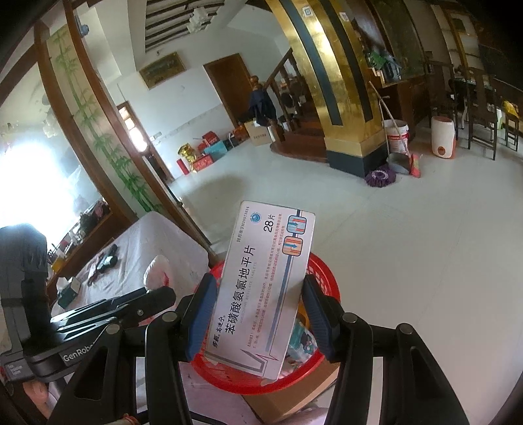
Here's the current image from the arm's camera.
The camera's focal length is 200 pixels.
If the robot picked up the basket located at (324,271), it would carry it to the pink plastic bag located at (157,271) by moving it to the left in the frame.
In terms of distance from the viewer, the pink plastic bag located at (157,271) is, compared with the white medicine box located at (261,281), farther.
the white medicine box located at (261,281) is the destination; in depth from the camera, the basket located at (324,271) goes closer
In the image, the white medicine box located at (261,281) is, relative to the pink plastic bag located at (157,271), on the right.
